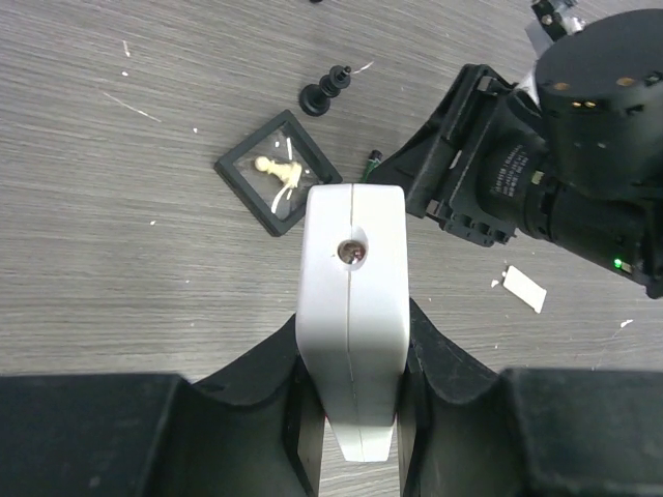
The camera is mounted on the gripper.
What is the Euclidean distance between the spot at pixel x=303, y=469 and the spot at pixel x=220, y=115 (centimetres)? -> 29 centimetres
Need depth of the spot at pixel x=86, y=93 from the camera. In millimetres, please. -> 301 millimetres
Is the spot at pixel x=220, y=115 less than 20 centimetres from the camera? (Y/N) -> N
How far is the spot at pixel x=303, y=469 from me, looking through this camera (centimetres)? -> 9 centimetres
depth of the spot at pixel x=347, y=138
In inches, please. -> 15 inches
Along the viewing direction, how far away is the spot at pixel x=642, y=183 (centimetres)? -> 17 centimetres
